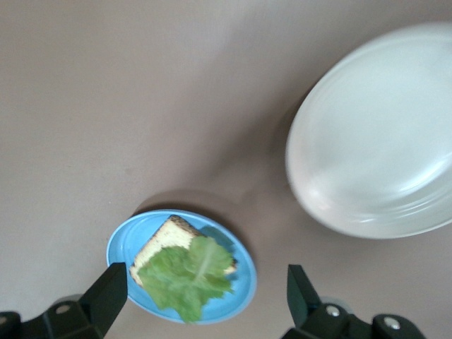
Which direction in the camera image, right or left, would you advise sending the gripper so it ends up nearer the lettuce? Answer: left
Viewing the camera frame through a mirror by mistake, on which side of the gripper would the lettuce seem to be, right or left? Answer: right
